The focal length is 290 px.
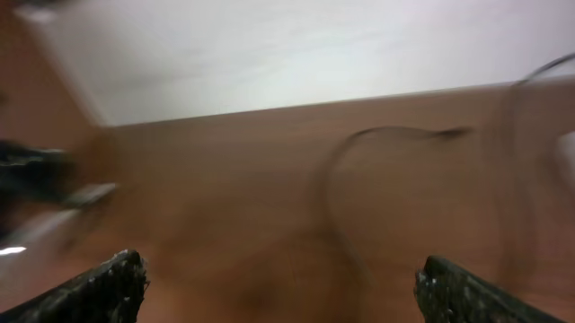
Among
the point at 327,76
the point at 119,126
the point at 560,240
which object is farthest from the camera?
the point at 119,126

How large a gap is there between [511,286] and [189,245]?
1.132 feet

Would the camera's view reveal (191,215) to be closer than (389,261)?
No

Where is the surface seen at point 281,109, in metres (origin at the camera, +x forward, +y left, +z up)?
(0.695, 0.008, 0.121)

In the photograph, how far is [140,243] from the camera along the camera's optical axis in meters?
0.416

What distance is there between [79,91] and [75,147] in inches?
7.83

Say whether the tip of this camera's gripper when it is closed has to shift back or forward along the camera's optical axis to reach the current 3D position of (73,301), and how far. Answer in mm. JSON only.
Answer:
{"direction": "back", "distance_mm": 31}

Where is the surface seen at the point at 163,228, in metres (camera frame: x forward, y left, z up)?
(0.431, 0.179, -0.100)

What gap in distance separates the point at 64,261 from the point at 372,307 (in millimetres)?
444

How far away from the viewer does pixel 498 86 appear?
50.4cm

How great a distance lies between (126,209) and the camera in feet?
1.667

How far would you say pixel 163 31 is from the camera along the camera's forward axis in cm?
71.6

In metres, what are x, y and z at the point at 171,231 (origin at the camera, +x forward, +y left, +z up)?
(0.420, 0.164, -0.103)

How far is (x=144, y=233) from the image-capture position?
0.434 m

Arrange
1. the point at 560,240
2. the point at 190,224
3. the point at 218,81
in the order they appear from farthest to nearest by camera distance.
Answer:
the point at 218,81 → the point at 190,224 → the point at 560,240

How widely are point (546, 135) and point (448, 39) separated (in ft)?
0.747

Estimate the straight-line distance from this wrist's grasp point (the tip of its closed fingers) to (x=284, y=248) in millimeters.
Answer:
249

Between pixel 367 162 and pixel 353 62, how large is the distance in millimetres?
257

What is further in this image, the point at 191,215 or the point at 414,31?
the point at 414,31

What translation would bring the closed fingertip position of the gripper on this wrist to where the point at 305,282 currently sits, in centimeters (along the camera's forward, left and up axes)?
(19.6, -2.1, -8.7)

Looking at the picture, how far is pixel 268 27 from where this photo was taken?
61.0 centimetres

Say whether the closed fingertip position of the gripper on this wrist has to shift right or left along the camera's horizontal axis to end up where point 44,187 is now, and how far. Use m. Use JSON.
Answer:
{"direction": "left", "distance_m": 0.229}

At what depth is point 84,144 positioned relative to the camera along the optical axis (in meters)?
0.930

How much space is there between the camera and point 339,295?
26.8 centimetres

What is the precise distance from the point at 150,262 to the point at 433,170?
0.385 m

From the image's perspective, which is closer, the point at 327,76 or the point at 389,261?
the point at 389,261

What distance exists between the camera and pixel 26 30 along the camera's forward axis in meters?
0.853
